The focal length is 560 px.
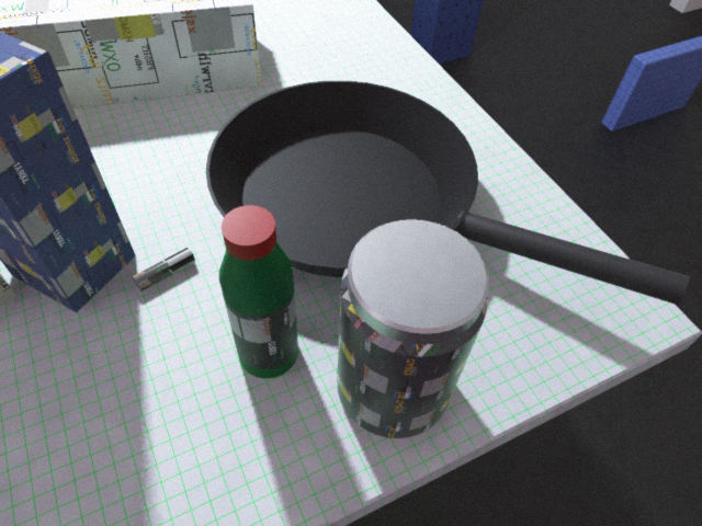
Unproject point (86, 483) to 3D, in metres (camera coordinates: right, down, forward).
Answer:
(-0.173, 0.144, 0.366)

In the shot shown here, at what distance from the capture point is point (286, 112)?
1.856 feet

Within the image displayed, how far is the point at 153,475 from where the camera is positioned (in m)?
0.371

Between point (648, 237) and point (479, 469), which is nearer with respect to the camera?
point (479, 469)

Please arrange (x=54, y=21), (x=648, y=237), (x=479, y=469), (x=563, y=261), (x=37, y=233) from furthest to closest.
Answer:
(x=648, y=237) > (x=479, y=469) > (x=54, y=21) > (x=563, y=261) > (x=37, y=233)

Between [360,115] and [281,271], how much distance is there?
0.296 m

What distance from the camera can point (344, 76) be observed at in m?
0.653

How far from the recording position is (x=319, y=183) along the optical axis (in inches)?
21.17

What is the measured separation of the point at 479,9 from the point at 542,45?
1.257 feet

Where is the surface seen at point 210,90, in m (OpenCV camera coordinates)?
(-0.156, -0.191, 0.621)

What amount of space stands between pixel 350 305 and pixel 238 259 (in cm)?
7.0

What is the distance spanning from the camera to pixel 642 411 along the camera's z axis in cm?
133.4

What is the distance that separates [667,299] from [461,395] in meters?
0.161

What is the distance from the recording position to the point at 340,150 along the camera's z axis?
0.567m

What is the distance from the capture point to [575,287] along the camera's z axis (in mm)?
479

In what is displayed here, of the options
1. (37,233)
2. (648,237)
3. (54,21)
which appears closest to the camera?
(37,233)

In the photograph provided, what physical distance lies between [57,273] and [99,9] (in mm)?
287

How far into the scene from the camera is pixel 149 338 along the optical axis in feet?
1.422

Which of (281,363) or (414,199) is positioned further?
(414,199)

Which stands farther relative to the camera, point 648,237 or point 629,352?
point 648,237

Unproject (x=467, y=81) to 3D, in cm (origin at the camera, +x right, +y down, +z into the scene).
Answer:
(44.1, -68.6, 212.1)

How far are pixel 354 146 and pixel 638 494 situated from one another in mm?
1088

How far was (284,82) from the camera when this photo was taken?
64.0cm
